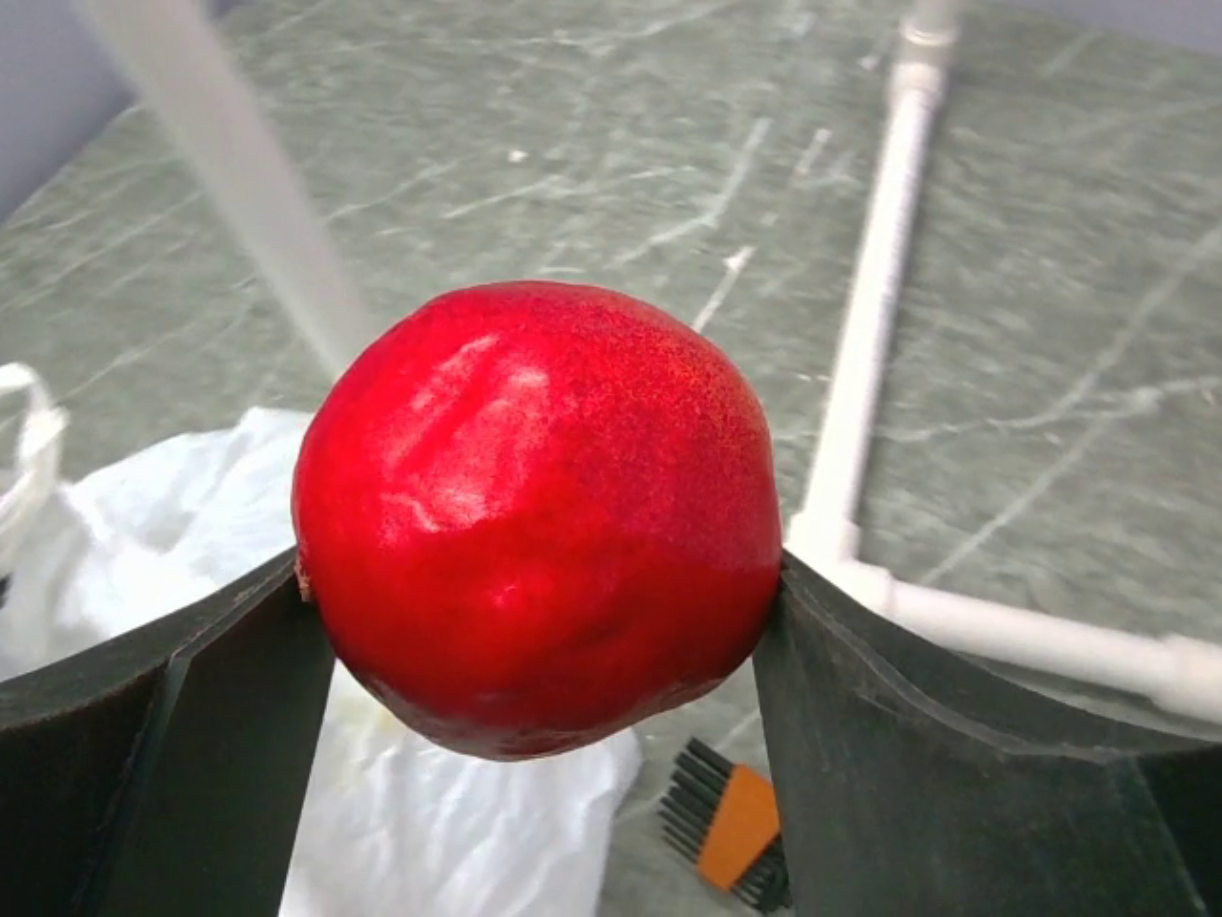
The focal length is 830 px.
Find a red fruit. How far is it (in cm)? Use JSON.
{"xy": [535, 507], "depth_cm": 10.1}
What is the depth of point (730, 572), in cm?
11.2
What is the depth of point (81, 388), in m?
0.53
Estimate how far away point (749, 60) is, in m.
0.59
